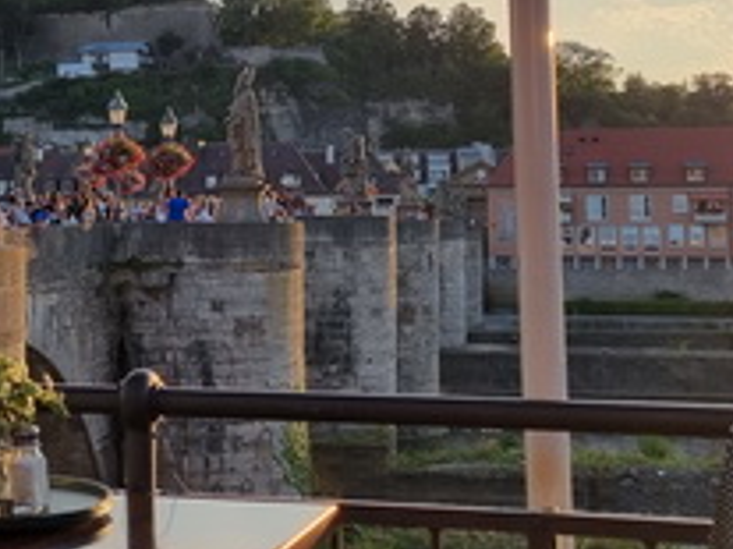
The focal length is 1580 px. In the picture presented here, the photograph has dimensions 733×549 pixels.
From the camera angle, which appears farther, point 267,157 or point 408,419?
point 267,157

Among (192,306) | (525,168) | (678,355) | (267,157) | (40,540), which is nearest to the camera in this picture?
(40,540)

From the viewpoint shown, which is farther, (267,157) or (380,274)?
(267,157)

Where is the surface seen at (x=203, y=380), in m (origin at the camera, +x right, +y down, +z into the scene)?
(-2.37, 1.54, 22.95)

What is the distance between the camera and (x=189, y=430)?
911 inches

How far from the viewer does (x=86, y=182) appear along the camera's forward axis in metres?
31.7

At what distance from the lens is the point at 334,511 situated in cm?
319

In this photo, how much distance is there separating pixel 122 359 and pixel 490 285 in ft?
147

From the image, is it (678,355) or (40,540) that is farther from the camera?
(678,355)

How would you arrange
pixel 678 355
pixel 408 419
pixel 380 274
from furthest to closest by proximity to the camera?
1. pixel 678 355
2. pixel 380 274
3. pixel 408 419

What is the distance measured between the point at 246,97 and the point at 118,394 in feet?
77.4

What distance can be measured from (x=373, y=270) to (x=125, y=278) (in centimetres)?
854

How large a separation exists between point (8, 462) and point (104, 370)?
64.7ft

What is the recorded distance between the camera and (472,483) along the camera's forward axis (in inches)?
1187

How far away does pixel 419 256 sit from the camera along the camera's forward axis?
39.4 metres

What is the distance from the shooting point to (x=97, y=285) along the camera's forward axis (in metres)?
22.1

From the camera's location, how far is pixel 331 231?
98.2ft

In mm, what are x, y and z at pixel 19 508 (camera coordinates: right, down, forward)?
(-643, 435, 2902)

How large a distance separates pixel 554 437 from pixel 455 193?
64579 mm

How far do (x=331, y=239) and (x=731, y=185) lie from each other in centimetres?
5215

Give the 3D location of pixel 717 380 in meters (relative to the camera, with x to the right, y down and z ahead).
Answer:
(9.23, 2.78, 44.19)

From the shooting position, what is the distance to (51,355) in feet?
64.3

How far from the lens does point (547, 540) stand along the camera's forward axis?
11.4 feet
